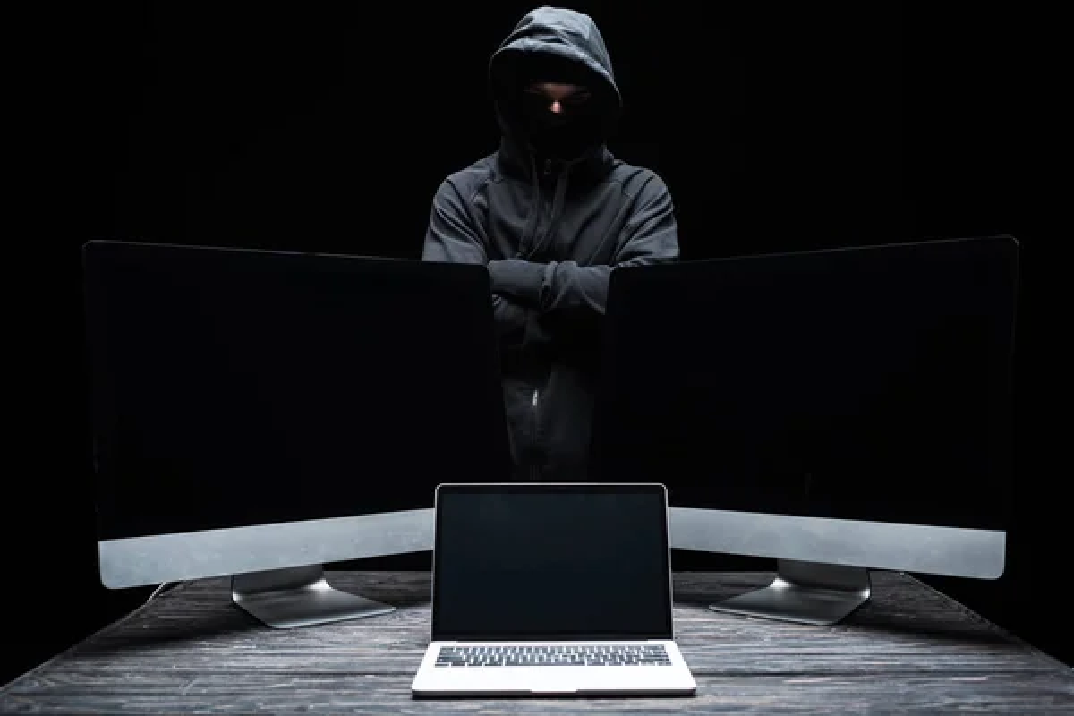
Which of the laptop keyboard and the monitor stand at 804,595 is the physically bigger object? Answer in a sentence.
For the laptop keyboard versus the monitor stand at 804,595, the larger object is the laptop keyboard.
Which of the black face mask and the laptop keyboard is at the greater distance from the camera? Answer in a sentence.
Seen from the camera, of the black face mask and the laptop keyboard the further one is the black face mask.
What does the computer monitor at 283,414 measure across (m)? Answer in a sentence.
The physical width of the computer monitor at 283,414 comes out to 0.56 meters.
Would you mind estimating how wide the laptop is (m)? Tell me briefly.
The width across the laptop works out to 0.30 meters.
